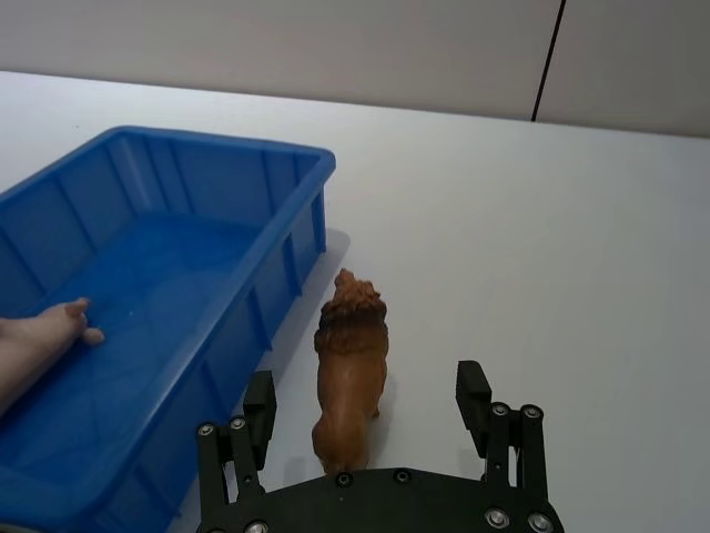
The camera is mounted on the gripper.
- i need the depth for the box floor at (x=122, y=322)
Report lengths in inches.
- 10.8 inches.
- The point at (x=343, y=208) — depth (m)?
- 0.370 metres.
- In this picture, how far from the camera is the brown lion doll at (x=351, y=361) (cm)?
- 18.8 centimetres.
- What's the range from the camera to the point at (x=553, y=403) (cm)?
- 23.1 centimetres.
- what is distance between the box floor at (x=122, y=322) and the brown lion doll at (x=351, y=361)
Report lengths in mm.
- 170 millimetres.
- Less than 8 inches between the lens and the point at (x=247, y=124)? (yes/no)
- No.
